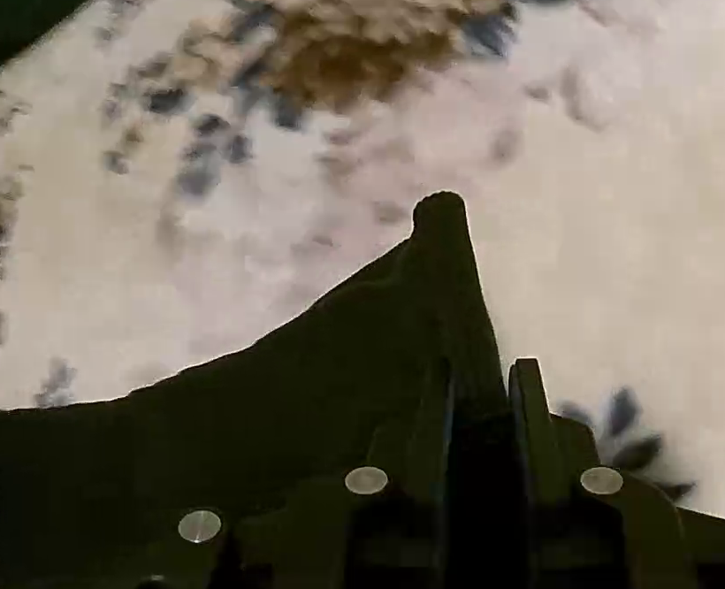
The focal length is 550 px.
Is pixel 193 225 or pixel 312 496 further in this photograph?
pixel 193 225

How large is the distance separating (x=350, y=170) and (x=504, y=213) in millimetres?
90

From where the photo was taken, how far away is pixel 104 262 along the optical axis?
1.234ft

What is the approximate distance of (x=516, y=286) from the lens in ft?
0.685

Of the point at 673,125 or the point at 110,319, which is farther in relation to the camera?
the point at 110,319

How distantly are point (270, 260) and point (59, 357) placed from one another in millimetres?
219

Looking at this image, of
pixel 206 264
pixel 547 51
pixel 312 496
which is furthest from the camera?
pixel 206 264

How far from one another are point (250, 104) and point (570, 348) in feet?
0.853

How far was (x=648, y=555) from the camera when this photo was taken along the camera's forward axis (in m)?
0.059

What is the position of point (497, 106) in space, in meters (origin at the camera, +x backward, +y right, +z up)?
(-0.242, 0.062, 0.089)

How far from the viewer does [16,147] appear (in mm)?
583

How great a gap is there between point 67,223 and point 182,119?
5.93 inches

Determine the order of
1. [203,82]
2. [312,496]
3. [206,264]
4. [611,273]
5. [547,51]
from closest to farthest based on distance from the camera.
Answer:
[312,496]
[611,273]
[547,51]
[206,264]
[203,82]

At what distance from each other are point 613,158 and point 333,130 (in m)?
0.153

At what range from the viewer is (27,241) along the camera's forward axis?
1.531 feet

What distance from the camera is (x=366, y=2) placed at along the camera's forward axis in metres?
0.322

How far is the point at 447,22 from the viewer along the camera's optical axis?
0.914 ft

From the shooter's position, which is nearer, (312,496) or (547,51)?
(312,496)

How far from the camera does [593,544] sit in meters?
0.068

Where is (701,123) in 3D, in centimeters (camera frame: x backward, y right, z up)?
(-18.5, 13.8, 6.9)

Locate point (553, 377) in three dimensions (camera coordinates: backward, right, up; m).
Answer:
(-0.190, 0.069, -0.031)

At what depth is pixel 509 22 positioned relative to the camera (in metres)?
0.256

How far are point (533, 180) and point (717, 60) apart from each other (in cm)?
10.4
